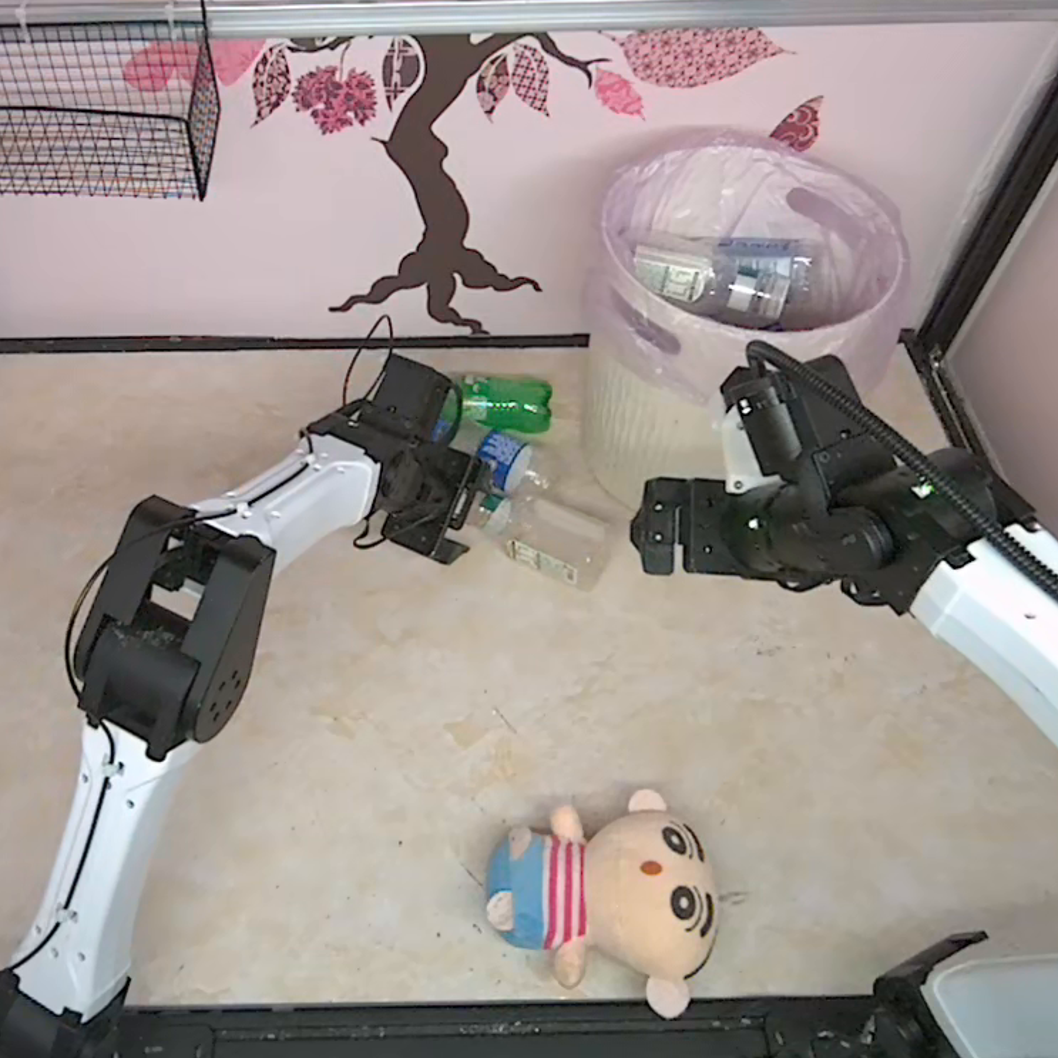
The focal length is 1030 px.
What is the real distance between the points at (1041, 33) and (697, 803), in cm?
80.9
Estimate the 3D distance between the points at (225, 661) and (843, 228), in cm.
71.1
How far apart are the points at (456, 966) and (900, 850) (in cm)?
38.3
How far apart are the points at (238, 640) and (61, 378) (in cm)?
69.3
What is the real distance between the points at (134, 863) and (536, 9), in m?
0.79
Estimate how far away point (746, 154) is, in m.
0.99
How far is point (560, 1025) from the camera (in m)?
0.79
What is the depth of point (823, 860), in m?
0.85
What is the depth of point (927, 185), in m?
1.16
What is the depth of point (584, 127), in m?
1.07
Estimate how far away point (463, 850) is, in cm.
86.0
